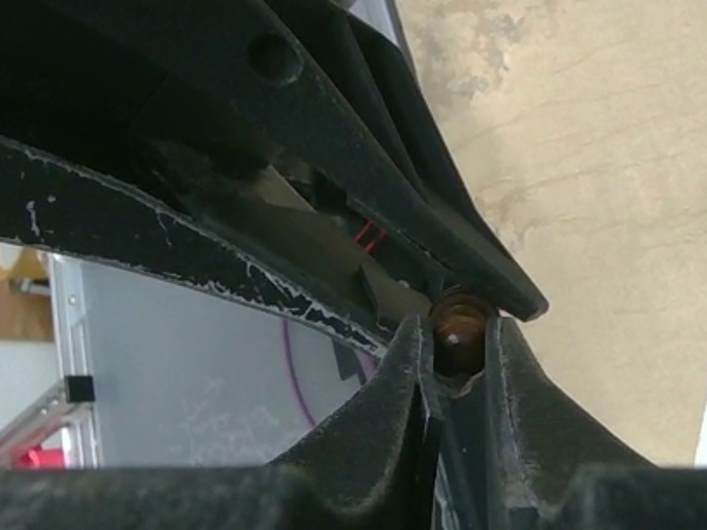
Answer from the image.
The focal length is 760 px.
Between the spot at 217,127 and the spot at 596,6, the greater distance from the camera belongs to the spot at 596,6.
The distance from the spot at 217,127 to the spot at 596,6 is 31.8 centimetres.
In camera coordinates, the spot at 574,68 has a depth of 40.8 centimetres.
How much farther the spot at 446,134 is than the spot at 224,170 from the camera: 32.9 centimetres.
